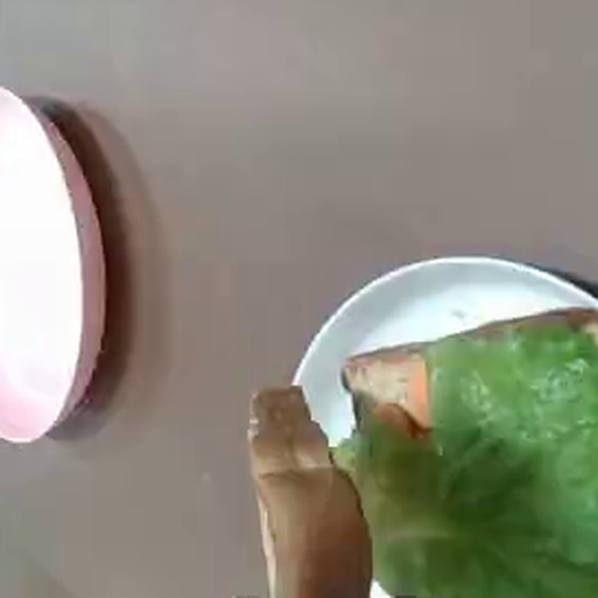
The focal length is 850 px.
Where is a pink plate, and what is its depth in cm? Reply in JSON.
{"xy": [14, 259], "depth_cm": 50.5}
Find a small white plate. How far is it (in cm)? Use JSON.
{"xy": [428, 301], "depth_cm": 28.6}
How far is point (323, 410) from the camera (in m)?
0.320
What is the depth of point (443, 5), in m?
0.280
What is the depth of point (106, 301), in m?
0.451
